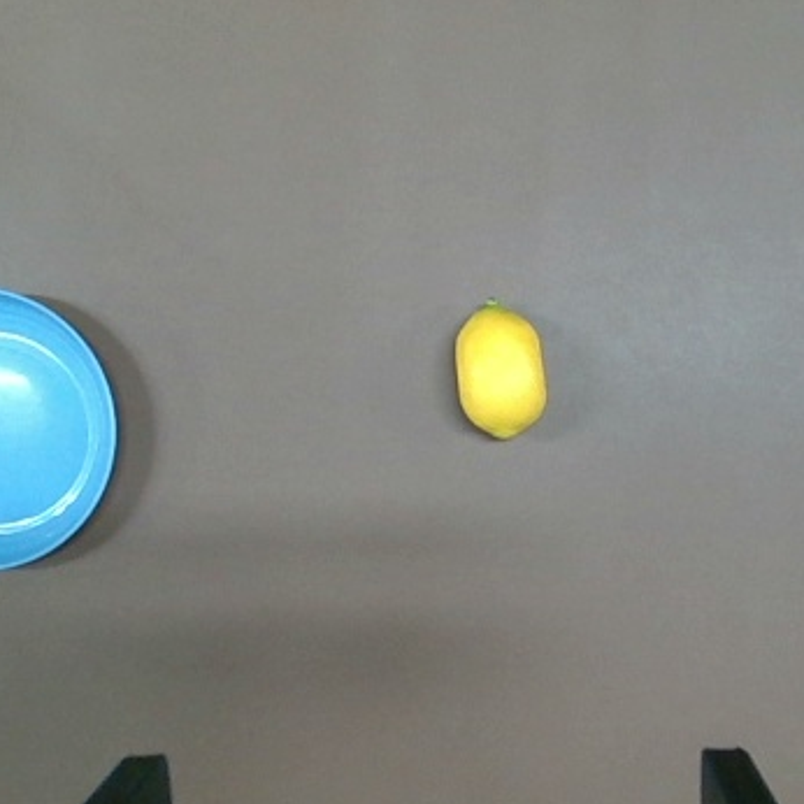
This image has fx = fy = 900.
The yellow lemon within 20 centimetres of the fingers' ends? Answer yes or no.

No

